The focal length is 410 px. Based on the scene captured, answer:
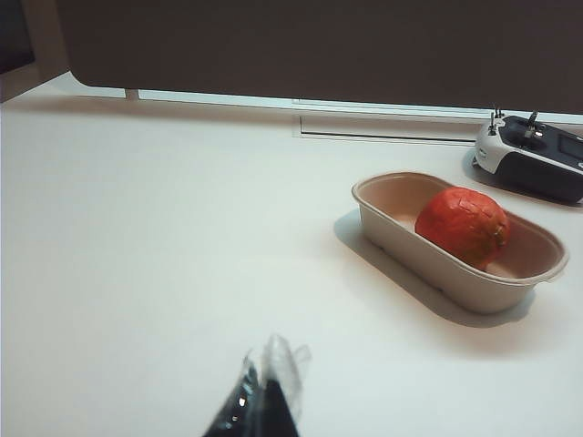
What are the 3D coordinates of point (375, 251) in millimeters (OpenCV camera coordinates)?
(74, 31, 400)

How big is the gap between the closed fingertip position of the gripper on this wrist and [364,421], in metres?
0.182

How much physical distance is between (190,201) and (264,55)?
384 millimetres

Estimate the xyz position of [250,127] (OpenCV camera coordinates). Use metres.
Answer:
(-0.082, -0.153, 0.689)

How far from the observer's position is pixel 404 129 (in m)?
0.724

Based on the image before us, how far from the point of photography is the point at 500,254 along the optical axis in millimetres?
385

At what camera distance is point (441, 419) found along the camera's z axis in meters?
0.253

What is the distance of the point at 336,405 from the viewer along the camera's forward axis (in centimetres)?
25.7

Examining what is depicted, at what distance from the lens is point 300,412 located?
0.825 ft

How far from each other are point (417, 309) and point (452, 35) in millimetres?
566

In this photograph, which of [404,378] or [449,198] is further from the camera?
[449,198]

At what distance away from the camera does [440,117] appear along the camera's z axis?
2.612 feet

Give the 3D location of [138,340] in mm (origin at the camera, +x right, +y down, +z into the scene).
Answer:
(-114, 85, 293)

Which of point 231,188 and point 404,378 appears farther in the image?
point 231,188

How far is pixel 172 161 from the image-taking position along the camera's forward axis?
555 mm

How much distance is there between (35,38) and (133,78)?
0.309m

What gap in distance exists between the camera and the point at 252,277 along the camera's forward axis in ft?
1.174

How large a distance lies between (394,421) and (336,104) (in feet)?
2.141

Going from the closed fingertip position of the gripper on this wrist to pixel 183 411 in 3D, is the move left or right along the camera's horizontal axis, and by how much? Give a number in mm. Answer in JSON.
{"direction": "left", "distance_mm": 60}

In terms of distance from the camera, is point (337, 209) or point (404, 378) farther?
point (337, 209)

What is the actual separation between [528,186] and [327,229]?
0.277 m

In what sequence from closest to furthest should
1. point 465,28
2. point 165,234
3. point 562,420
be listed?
point 562,420 → point 165,234 → point 465,28

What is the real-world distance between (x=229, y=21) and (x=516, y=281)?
617 mm

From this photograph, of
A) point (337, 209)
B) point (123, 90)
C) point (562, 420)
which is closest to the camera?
point (562, 420)

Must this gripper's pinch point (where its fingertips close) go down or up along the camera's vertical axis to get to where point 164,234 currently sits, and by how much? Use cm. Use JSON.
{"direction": "up", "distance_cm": 2.3}

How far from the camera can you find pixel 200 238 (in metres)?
0.403

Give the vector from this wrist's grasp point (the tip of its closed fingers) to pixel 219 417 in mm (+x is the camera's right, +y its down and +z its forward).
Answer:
(-37, 79, 150)
